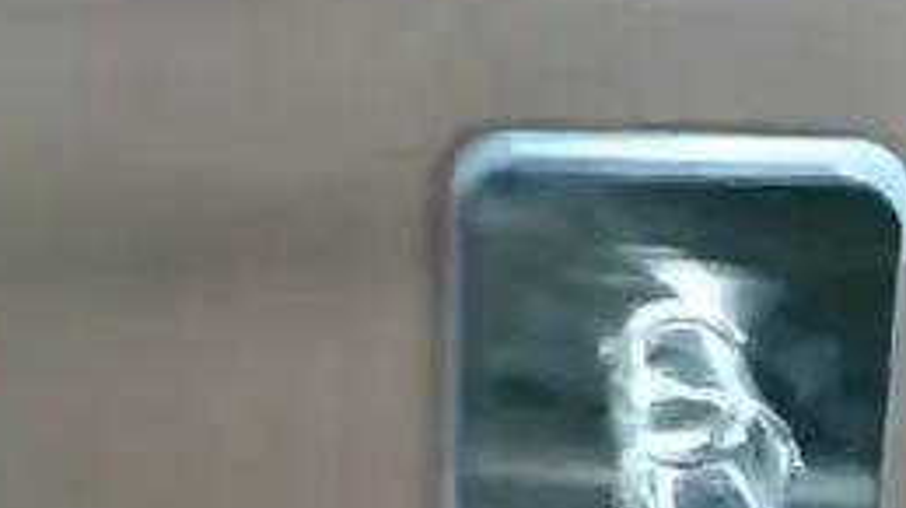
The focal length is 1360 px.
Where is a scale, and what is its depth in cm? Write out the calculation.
Pixel: (673, 296)
Opposite edges: (448, 417), (885, 429)
Span in the image = √((885 − 448)² + (429 − 417)²) = 437 px
Actual span ≈ 14.0 cm
Depth = focal length × actual span / span in the image = 1360 × 14.0 / 437 = 43.6 cm
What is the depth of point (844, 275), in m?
0.423
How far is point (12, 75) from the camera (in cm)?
42.8
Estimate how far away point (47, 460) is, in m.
0.452
